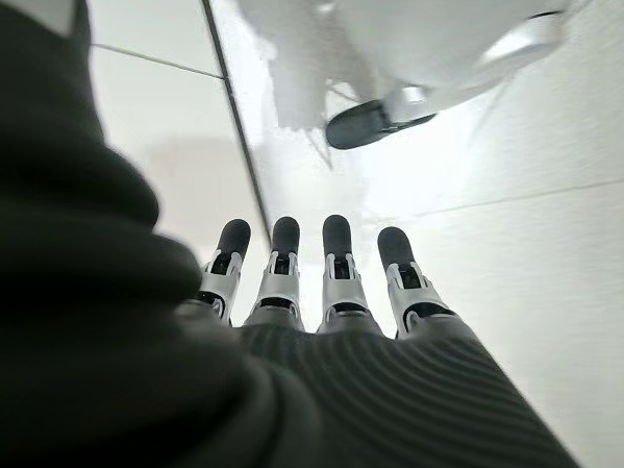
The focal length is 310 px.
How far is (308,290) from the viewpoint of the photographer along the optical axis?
62.3cm

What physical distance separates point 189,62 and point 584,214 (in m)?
0.615

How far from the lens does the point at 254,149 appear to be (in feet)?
1.813

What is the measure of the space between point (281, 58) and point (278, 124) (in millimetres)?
102

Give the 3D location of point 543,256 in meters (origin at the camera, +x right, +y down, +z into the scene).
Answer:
(0.373, 0.037, 0.537)

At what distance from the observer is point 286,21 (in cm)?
48.8

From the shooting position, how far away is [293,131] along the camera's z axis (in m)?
0.536

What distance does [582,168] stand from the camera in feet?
1.604

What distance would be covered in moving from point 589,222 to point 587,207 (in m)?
0.024

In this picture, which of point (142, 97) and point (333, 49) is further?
point (333, 49)

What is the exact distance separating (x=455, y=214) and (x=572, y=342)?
0.996 feet

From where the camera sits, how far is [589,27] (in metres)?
0.434

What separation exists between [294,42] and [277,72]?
5.1 centimetres

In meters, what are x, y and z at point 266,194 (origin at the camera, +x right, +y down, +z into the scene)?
(-0.086, -0.075, 0.575)

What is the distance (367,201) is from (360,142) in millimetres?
106

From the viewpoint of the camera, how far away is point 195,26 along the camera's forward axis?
0.403 m

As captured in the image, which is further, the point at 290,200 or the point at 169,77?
the point at 290,200

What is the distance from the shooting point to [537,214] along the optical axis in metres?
0.520

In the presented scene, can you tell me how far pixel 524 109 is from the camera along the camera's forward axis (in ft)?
1.572

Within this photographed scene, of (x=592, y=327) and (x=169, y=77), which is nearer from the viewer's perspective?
(x=169, y=77)

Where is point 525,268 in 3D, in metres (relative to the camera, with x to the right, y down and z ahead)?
(0.352, 0.057, 0.548)
